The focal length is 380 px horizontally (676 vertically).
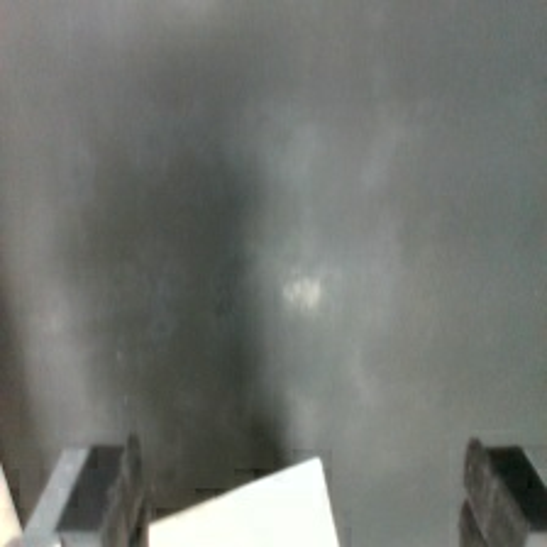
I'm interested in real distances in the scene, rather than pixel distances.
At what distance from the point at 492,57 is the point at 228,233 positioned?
100 millimetres

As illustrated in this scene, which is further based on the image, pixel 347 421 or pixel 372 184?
pixel 347 421

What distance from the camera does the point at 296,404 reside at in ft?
0.55

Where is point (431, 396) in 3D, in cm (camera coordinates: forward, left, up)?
(18.2, -7.2, -3.4)

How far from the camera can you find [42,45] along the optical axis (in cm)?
11.1

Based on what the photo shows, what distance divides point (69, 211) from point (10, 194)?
0.02m

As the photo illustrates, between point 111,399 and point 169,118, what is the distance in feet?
0.23

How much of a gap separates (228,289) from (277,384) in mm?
35

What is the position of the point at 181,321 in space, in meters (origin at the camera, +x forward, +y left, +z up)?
(0.146, 0.036, -0.011)

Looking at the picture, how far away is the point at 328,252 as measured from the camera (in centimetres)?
14.8

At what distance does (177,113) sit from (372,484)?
138 millimetres

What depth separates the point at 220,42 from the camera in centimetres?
11.9

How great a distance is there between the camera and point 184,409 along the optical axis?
0.520 feet

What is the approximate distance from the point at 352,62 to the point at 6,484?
16.0 centimetres

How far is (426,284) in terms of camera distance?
0.16m

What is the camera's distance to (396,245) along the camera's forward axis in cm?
15.3

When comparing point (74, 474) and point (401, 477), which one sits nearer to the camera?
point (74, 474)

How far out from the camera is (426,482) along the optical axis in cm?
20.0

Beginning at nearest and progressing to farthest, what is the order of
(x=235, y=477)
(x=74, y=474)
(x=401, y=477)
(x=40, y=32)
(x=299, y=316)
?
(x=74, y=474), (x=40, y=32), (x=299, y=316), (x=235, y=477), (x=401, y=477)

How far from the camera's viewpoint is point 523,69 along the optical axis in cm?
14.1

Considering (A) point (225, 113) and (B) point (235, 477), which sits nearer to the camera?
(A) point (225, 113)

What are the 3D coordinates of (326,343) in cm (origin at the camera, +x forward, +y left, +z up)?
(16.2, -2.0, -1.7)

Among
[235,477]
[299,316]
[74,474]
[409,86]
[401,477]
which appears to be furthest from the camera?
[401,477]
